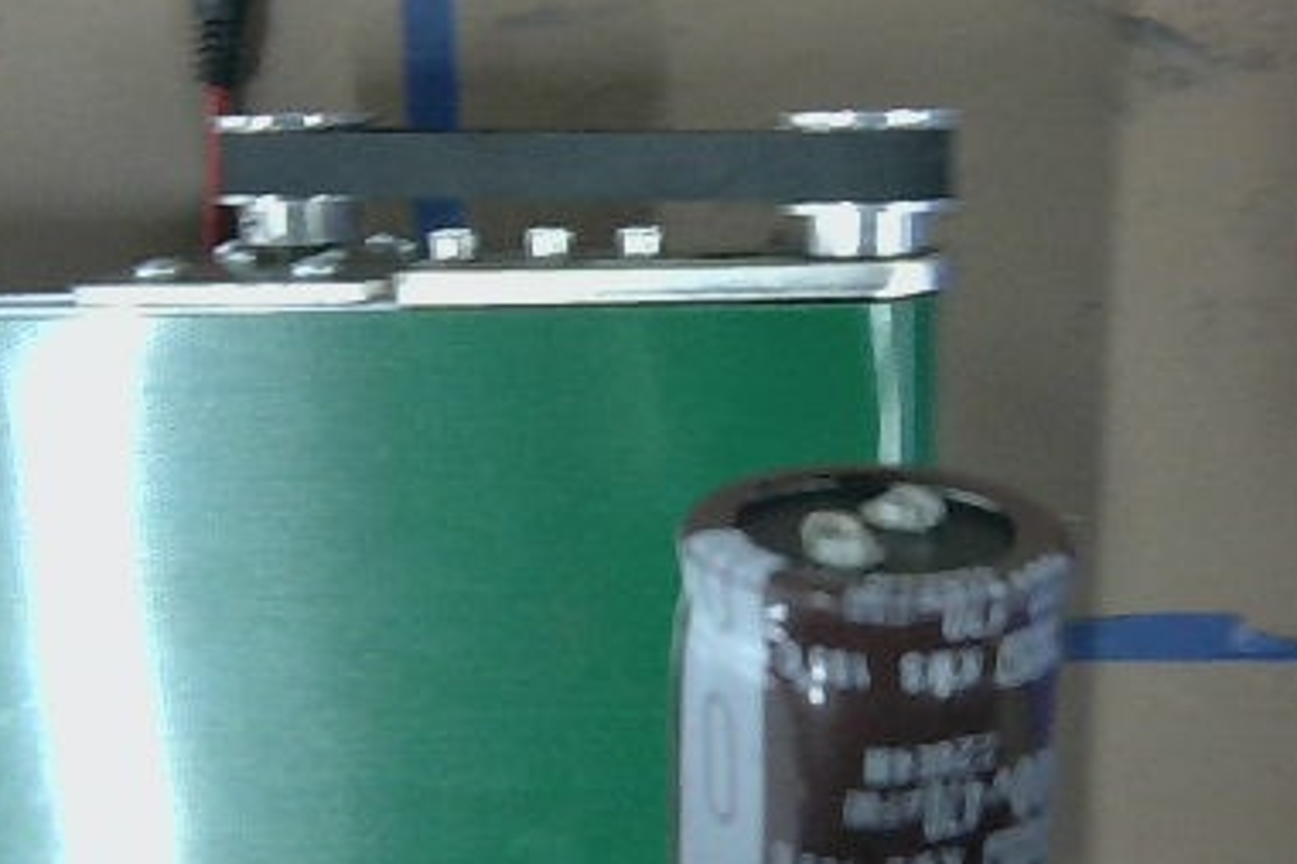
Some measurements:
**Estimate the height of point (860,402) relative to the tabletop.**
0.065 meters

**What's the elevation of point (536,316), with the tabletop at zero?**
0.065 meters

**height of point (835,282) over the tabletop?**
0.066 meters

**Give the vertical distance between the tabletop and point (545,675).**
0.064 meters

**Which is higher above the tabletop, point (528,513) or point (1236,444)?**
Point (528,513)

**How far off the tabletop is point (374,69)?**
0.000 meters

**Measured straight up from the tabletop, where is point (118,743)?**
0.065 meters

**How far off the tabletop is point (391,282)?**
0.065 meters

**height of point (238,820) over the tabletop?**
0.065 meters

